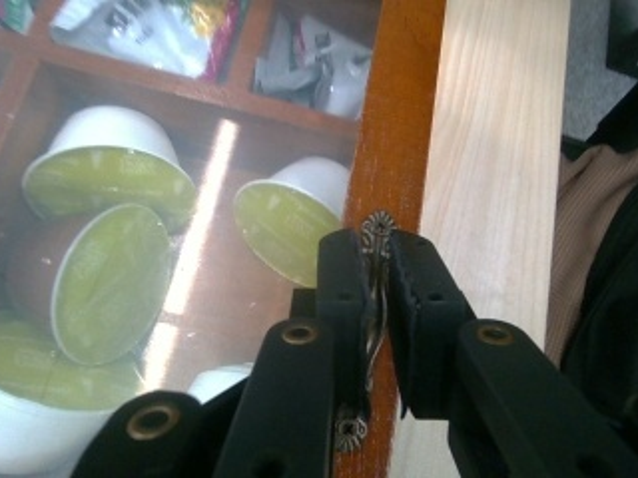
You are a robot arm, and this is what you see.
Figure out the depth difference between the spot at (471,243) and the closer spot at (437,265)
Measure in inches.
4.6 inches
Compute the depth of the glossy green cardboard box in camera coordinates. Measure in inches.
Not visible
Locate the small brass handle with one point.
(375,232)
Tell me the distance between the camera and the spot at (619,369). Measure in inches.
9.1 inches
